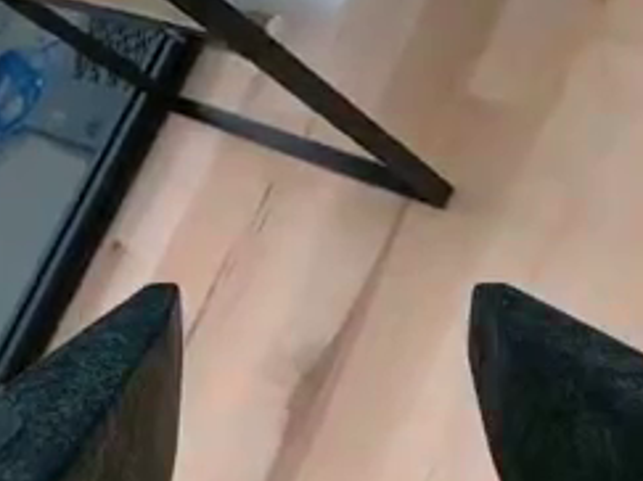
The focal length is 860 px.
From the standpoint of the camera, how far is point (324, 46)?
1.466 feet

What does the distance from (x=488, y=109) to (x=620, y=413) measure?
1.035 ft

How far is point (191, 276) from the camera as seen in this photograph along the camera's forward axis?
44.8 cm

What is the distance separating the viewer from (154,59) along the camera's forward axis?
1.626 feet

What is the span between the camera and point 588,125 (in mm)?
350

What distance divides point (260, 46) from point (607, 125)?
15.3 centimetres

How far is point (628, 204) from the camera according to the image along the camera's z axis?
1.085 ft

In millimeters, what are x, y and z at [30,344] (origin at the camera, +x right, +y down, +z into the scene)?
(-168, 60, 487)

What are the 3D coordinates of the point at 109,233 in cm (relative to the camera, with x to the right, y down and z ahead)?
(-12.5, -0.4, 49.7)

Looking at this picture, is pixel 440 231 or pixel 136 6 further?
pixel 440 231

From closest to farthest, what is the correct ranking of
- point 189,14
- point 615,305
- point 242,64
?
point 189,14
point 615,305
point 242,64

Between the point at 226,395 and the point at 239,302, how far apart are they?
0.148 feet

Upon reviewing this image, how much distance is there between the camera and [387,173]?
1.298ft

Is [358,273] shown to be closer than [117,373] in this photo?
No

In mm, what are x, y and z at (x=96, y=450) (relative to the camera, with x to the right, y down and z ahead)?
(-18, 17, 68)

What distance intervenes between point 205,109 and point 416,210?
159 mm

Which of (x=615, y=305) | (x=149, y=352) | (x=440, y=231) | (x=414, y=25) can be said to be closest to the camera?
(x=149, y=352)

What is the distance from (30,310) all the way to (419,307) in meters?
0.24

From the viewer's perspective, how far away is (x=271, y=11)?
0.814 ft

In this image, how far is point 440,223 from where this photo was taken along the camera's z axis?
37.3 cm

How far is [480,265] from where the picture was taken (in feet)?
1.17

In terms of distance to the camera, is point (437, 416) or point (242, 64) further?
point (242, 64)

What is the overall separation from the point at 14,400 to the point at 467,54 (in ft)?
1.15
